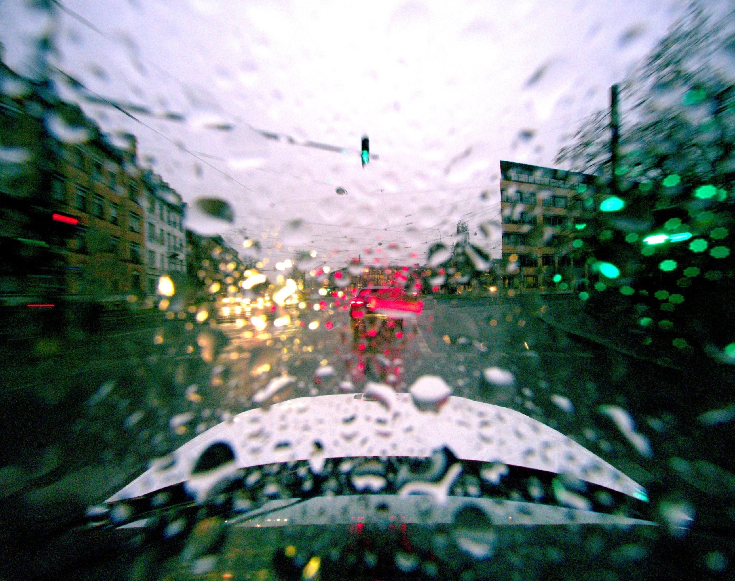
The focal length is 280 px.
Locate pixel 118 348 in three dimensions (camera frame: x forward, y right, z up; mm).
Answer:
(6810, -6286, -1458)

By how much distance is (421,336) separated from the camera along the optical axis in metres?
8.55

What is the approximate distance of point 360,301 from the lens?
29.7 feet

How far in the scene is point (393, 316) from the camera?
8.88 m

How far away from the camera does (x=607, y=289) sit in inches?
431

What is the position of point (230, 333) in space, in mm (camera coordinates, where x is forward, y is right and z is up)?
(9431, -4893, -1515)

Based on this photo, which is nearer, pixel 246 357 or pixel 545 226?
pixel 246 357

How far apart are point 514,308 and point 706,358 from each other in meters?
12.9

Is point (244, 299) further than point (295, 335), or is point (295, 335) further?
point (244, 299)

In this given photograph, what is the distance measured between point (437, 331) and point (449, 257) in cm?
3544

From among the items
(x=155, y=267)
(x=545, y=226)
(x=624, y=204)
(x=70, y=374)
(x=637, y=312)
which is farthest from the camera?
(x=545, y=226)

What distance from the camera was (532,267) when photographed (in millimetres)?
46449

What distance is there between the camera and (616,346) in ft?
22.6

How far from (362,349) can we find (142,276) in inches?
1447

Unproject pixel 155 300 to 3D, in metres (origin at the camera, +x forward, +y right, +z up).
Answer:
(36.57, -28.90, -1.48)

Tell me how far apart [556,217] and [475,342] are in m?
15.6

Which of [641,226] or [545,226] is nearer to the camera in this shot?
[641,226]

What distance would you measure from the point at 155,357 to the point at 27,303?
22123mm

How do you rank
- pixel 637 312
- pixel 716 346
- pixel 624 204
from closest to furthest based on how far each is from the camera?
pixel 716 346 → pixel 637 312 → pixel 624 204

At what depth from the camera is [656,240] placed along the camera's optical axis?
6.31 metres

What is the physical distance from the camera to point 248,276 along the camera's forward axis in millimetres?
59959

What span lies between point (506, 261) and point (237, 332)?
149 feet

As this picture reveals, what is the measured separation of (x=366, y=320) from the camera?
8.92 m
